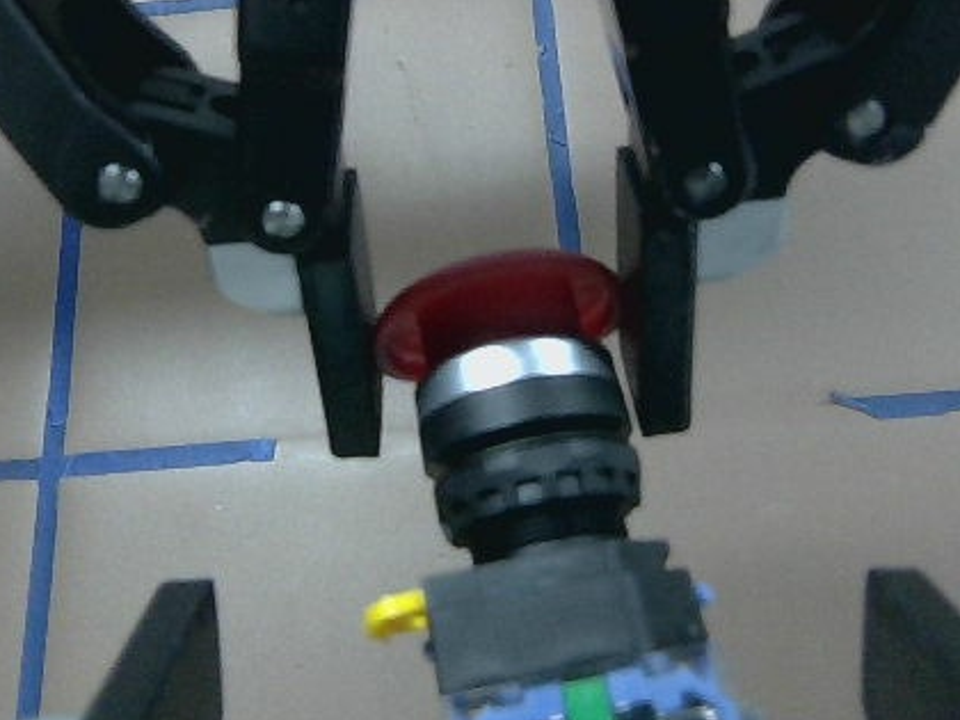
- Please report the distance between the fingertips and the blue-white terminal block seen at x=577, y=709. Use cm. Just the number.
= 4.8
